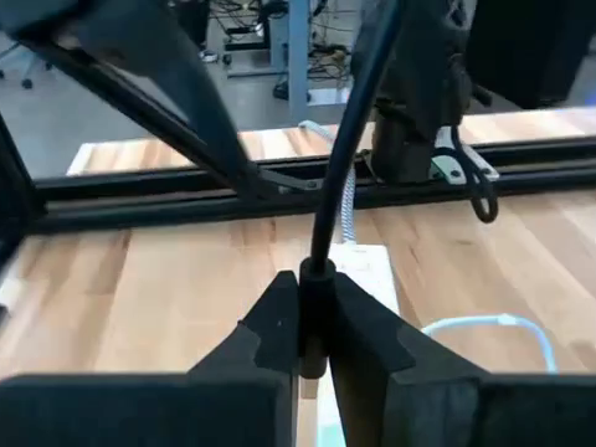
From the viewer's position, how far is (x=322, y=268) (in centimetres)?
9.7

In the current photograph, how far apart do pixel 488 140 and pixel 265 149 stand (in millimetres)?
263

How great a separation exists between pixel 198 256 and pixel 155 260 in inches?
1.40

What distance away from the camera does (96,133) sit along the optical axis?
220.1 cm

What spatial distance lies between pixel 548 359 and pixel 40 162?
226.7 centimetres

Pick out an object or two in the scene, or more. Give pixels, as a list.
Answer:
- pale braided stretch (348, 211)
- black cable (358, 112)

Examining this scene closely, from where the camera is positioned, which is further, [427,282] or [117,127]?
[117,127]

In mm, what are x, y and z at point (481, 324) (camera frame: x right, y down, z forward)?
(125, 69, 284)

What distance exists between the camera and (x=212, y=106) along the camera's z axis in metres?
0.141

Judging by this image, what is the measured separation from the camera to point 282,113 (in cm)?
229.7

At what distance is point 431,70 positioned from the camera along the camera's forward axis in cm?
30.6

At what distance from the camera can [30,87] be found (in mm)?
2807

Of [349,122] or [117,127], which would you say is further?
[117,127]

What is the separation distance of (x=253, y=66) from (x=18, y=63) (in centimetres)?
206.0

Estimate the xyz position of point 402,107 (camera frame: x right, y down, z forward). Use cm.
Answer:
(8.7, -9.7, 34.0)

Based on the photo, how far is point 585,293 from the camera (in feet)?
0.999

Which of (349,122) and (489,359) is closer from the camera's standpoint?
(349,122)

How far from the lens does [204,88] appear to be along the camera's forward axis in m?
0.139
